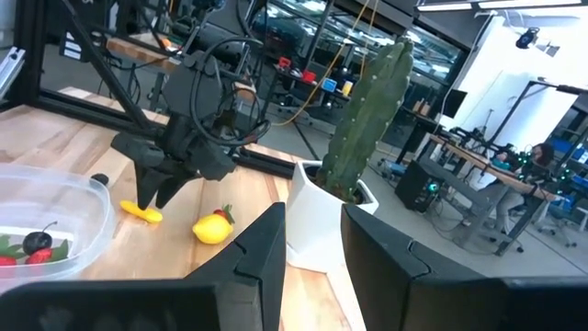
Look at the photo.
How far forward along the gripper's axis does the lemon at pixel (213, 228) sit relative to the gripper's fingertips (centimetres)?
Around 27.4 cm to go.
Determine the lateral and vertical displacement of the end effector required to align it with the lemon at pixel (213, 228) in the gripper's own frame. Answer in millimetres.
You'd move 124 mm left and 181 mm down.
